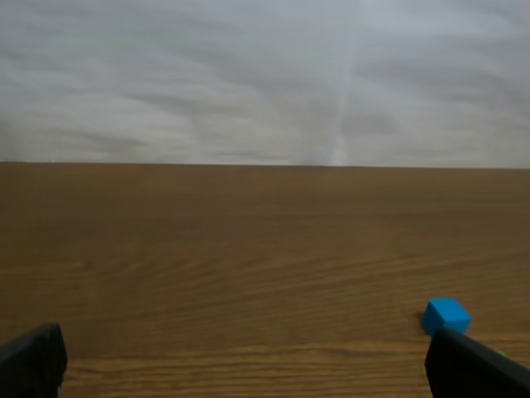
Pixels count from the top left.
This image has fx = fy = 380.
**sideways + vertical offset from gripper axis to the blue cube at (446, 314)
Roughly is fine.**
Right 17 cm, down 15 cm.

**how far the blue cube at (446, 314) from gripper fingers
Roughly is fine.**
30 cm.

